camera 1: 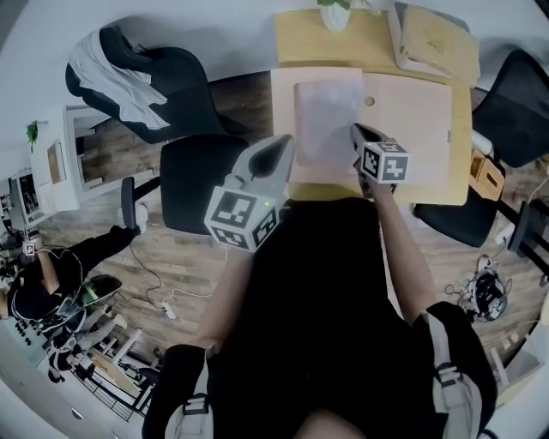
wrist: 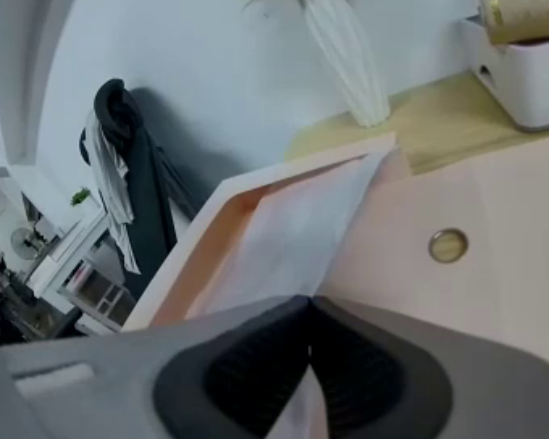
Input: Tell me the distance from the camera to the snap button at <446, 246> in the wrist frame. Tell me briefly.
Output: 15.4 centimeters from the camera.
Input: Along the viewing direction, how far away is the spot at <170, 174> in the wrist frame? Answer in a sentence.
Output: The depth is 78.1 centimeters.
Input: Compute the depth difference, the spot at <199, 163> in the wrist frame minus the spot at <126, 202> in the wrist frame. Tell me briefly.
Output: 11.9 centimeters, approximately.
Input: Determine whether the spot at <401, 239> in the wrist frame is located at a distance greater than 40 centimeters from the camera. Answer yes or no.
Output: no
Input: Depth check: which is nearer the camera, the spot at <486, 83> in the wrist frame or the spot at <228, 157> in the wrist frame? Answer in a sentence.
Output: The spot at <486, 83> in the wrist frame is nearer.
